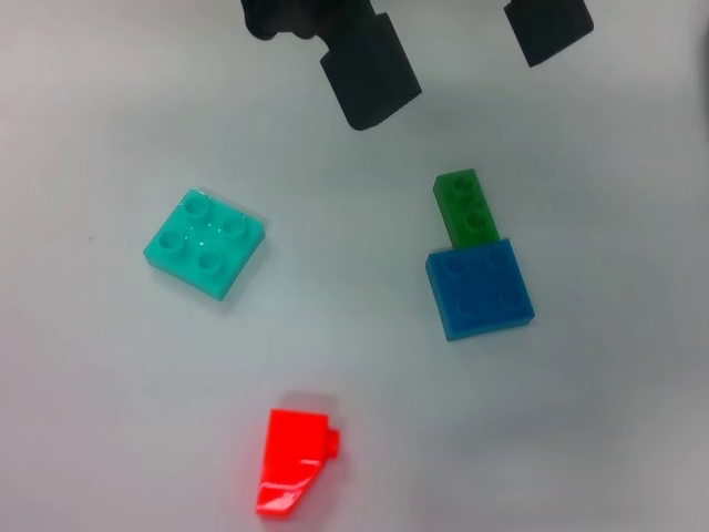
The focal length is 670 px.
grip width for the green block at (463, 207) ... 2 centimeters
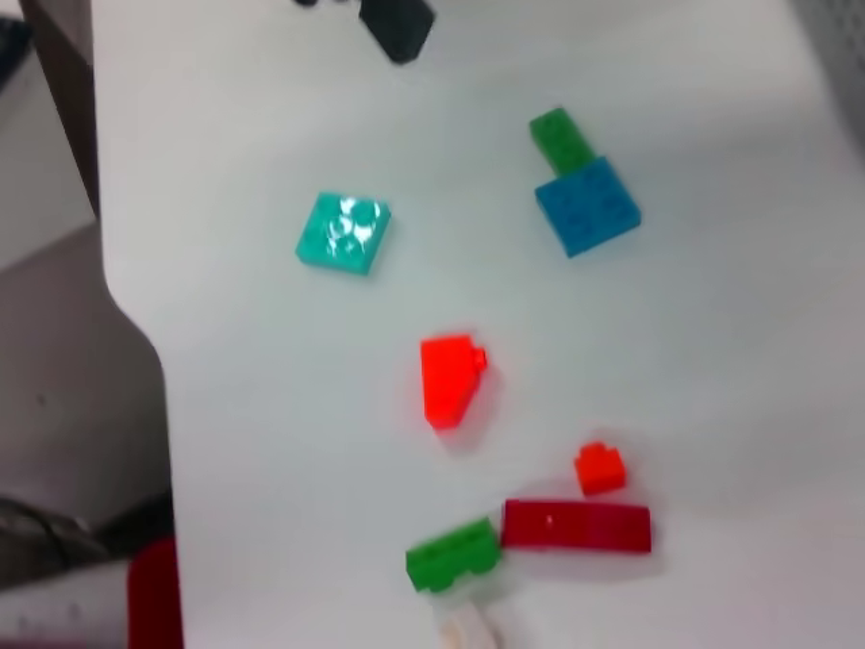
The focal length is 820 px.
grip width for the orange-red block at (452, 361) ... 2 centimeters
